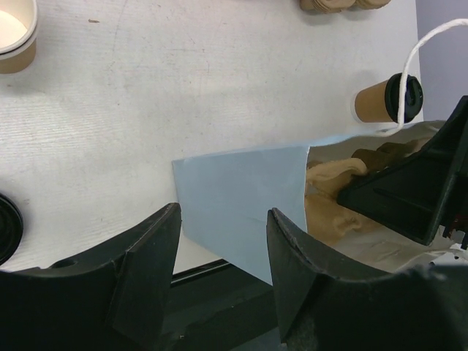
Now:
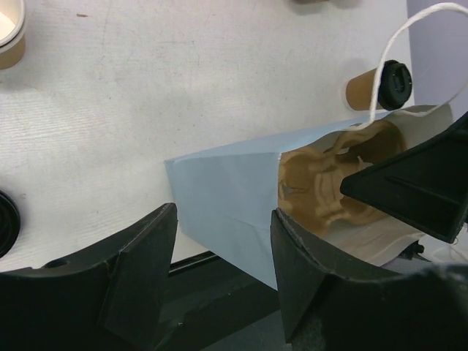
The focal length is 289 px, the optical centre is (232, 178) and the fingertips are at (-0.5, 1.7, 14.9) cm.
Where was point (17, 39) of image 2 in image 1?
[29, 43]
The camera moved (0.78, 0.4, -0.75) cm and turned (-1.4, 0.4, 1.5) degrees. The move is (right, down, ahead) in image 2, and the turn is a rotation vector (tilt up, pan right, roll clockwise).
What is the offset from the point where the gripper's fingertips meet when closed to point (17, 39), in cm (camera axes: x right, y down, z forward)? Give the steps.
Same point in image 1: (29, 43)
Lens distortion: small
Corrected for the turn = (29, 43) rotated by (1.4, -0.4, -1.5) degrees = (20, 39)
Disparity in x = 20 - 17 = 3 px, too small to triangulate
Estimated depth ~ 25.1 cm
Right of the camera ~ -18.9 cm
Down from the camera ~ -12.3 cm
From the fingertips = (right, down, depth) - fingertips = (-18.9, -12.3, 25.1) - (-0.5, 1.7, 14.9) = (-18.4, -14.0, 10.2) cm
Between the fingers? no
